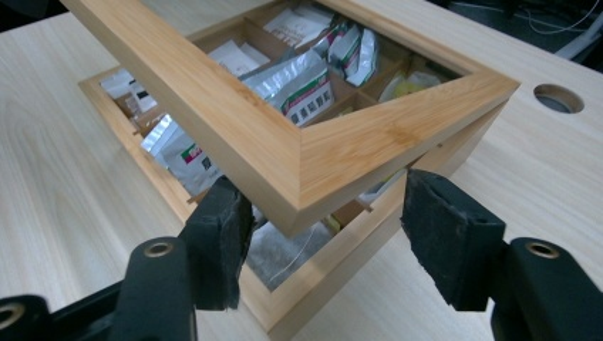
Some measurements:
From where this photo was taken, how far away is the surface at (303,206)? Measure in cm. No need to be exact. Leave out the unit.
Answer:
7
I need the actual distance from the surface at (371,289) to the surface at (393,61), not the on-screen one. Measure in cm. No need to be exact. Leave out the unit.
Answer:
19
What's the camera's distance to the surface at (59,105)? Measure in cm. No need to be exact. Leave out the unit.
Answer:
32
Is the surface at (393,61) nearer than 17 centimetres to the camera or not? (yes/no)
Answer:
no
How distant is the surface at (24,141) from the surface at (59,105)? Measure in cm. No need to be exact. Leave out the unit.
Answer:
5
